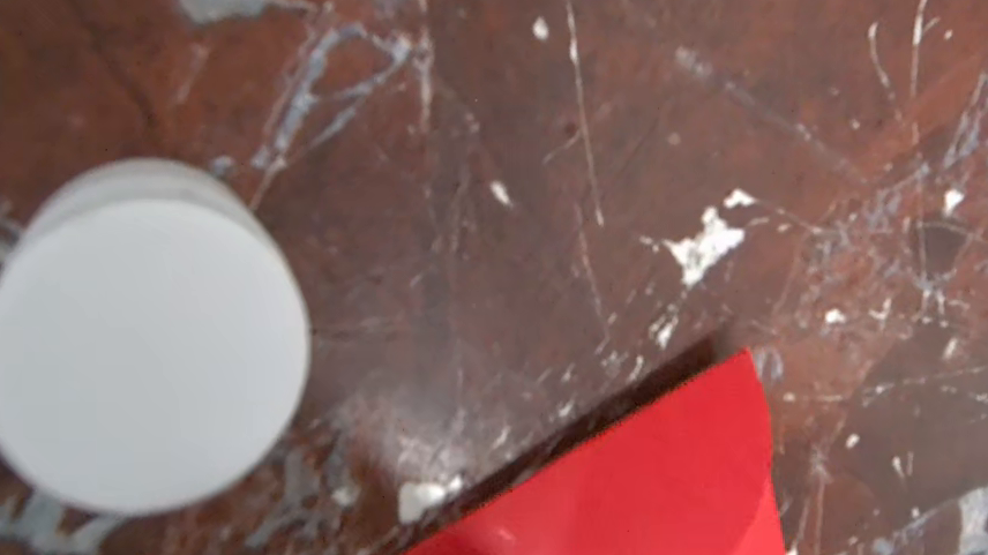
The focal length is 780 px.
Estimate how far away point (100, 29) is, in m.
0.073
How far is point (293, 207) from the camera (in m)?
0.083
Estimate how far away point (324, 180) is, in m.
0.084
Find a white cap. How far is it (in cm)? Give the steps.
Position in the image: (146, 322)
Opposite edges: (9, 256), (279, 436)
Size in pixels = √((279 − 9)² + (436 − 256)²) = 324 px
Real size ≈ 2.3 cm
Distance = focal length × real size / size in pixels = 780 × 2.3 / 324 = 5.5 cm
